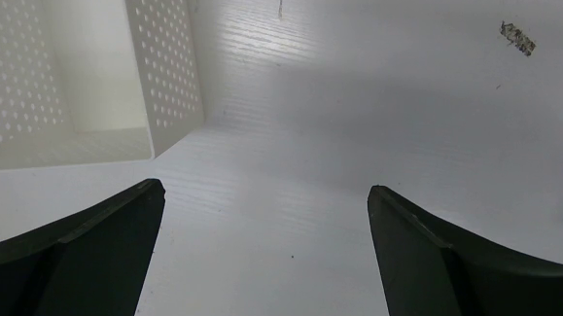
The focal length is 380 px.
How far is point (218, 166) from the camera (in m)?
0.327
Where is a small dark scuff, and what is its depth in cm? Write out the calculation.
Pixel: (515, 36)
Edge pixels: (501, 26), (533, 50)
Size in pixels = √((533 − 501)² + (50 − 26)²) = 40 px
Real size ≈ 3.0 cm
Depth = focal length × real size / size in pixels = 380 × 3.0 / 40 = 28.5 cm
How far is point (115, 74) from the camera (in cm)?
31.2
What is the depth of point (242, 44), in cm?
29.7
